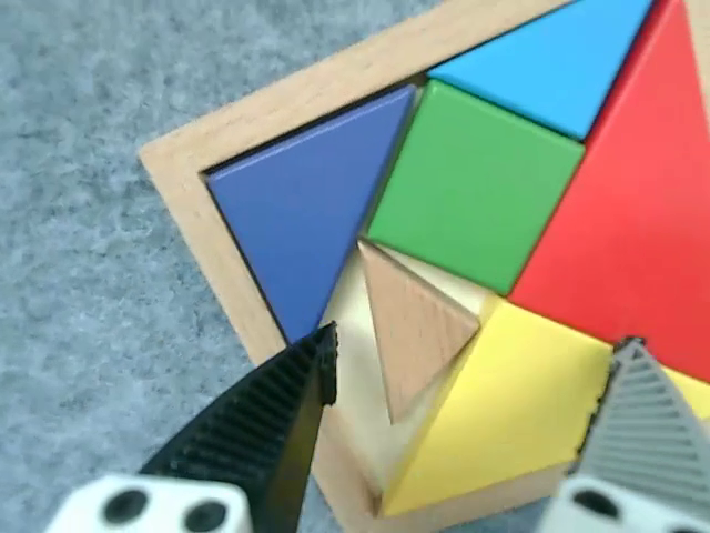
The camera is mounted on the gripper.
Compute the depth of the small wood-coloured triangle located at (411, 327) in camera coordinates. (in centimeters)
Approx. 12.0 cm

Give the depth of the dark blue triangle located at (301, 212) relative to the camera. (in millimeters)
Approx. 110 mm

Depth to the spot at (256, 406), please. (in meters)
Approx. 0.099 m

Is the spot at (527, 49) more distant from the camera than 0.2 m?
No

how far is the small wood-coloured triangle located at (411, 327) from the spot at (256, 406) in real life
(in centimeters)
Approx. 4.1 cm

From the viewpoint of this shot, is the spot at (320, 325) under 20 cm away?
Yes

